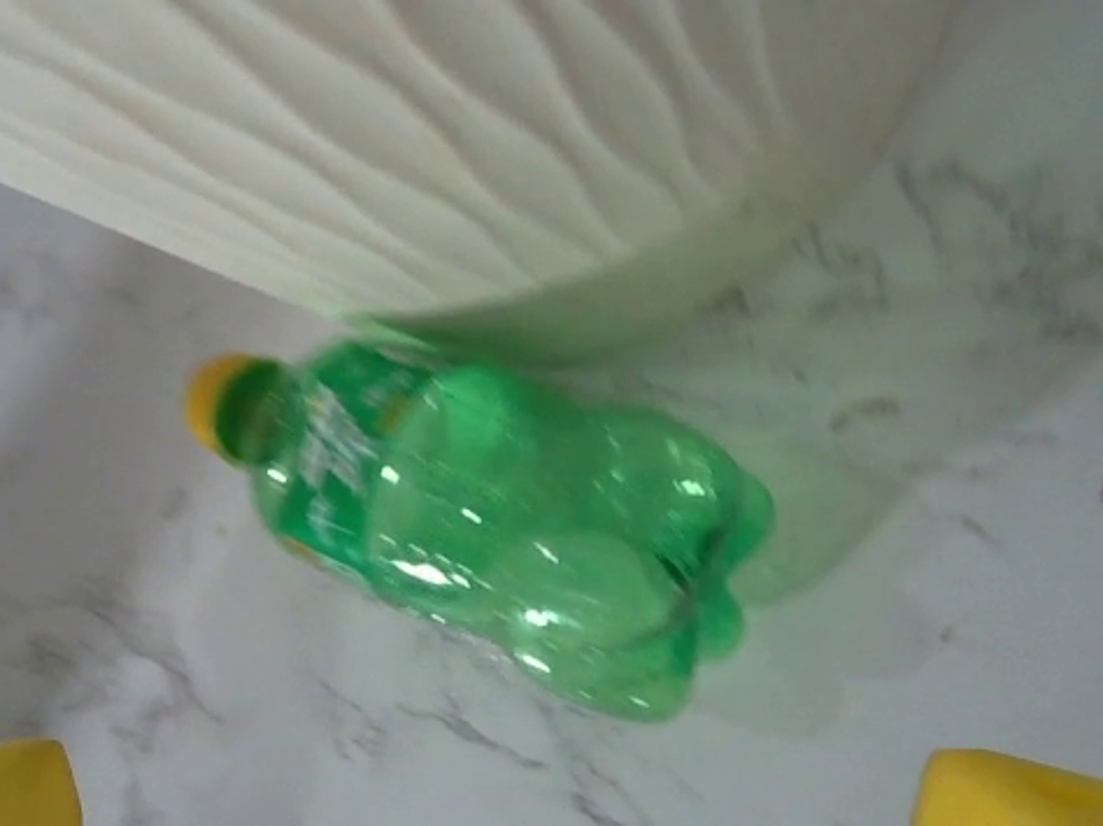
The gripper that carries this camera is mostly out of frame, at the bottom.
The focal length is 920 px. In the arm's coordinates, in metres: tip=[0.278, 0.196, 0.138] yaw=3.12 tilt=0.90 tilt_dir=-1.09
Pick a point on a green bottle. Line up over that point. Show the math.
Green bottle: pixel (492, 520)
Where the gripper would land: (805, 772)
Error right in the picture ≈ -0.041 m
Error up in the picture ≈ 0.048 m
Picture right, in the arm's axes = (cos(yaw), sin(yaw)) = (cos(3.12), sin(3.12)) = (-1.000, 0.022)
Picture up, in the arm's axes = (-sin(yaw), cos(yaw)) = (-0.022, -1.000)
Move = error right × picture right + error up × picture up = -0.041 × (-1.000, 0.022) + 0.048 × (-0.022, -1.000) = (0.040, -0.049) m
Goal = tip + move = (0.278, 0.196) + (0.040, -0.049) = (0.318, 0.147) m
Distance to move = √(0.040² + (-0.049)²) = 0.063 m
Lined up already (within 0.02 m)? 0.063 ≥ 0.02, so no
